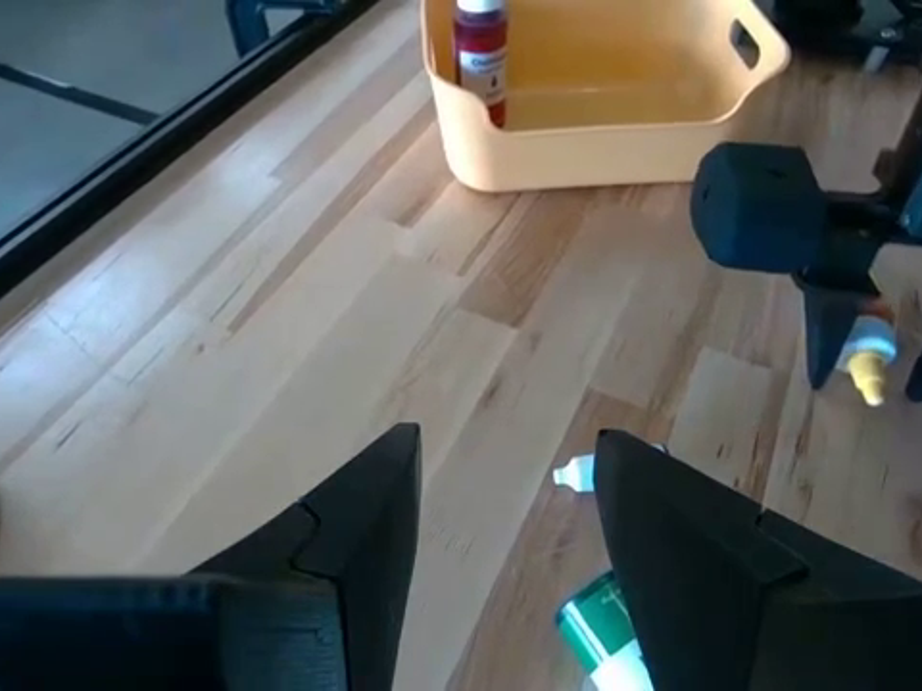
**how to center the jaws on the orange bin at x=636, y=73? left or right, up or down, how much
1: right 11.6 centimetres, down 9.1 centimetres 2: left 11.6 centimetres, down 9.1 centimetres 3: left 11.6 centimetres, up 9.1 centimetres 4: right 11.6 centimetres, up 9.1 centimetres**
4

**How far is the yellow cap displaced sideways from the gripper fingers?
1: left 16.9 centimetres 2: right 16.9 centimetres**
2

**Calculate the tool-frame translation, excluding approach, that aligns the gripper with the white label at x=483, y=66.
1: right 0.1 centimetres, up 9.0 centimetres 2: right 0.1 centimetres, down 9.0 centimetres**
1

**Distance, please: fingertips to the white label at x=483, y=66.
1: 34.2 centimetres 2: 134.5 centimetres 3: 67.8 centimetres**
1

